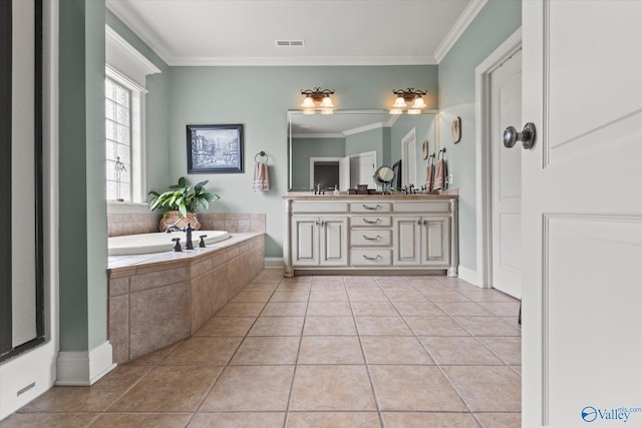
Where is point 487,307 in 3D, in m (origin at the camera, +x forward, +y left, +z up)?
(2.32, -1.12, -0.63)

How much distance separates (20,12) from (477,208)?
3.01 m

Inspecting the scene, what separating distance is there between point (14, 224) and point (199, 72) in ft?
10.8

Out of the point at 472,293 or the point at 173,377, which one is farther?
the point at 472,293

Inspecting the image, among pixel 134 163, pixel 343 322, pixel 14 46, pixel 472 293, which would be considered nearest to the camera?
pixel 14 46

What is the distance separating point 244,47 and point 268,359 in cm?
327

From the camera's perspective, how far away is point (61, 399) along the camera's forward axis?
1.20m

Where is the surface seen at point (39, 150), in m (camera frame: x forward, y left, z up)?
(1.23, 1.00, 0.23)

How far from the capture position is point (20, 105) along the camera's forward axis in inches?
45.6

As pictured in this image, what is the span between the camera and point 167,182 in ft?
12.8

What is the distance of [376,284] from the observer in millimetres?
3141

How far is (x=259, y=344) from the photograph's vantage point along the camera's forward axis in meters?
1.69

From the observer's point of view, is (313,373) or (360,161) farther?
(360,161)

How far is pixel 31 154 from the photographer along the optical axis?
1.20 metres

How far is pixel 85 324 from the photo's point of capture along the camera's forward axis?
50.5 inches

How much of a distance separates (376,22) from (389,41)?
1.38 feet

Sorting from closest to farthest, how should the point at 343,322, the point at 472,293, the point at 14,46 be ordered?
the point at 14,46, the point at 343,322, the point at 472,293

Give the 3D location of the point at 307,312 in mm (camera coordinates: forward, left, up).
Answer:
(2234, 88, -639)

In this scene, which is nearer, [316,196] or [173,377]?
[173,377]

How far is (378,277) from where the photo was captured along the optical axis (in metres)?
3.48

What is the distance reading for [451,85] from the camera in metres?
3.54

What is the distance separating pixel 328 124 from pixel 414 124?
3.24 feet

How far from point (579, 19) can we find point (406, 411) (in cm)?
112
